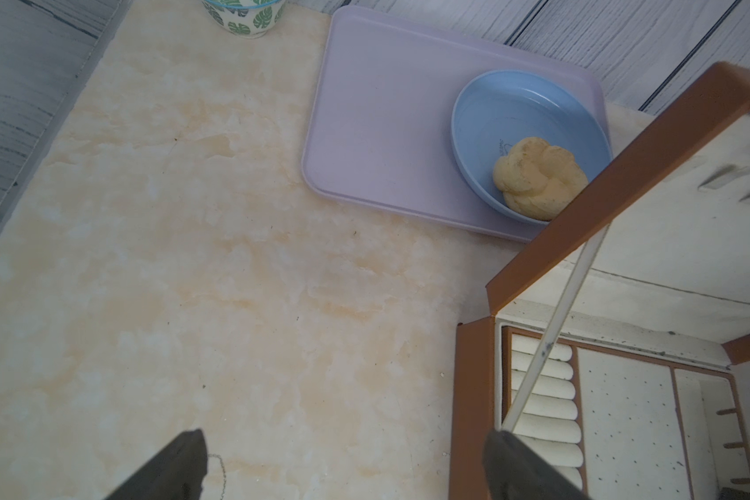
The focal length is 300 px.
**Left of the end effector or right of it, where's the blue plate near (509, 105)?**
right

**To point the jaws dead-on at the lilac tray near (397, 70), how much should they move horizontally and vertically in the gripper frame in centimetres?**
right by 8.0 and up by 13.0

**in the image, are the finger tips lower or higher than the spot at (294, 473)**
Higher

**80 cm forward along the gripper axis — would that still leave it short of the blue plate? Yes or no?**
No

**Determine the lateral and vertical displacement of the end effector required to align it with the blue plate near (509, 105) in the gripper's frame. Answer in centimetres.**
right by 22.1 and up by 9.3

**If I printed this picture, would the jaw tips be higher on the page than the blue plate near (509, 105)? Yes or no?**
No

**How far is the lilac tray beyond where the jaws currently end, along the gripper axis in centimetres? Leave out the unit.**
38.0

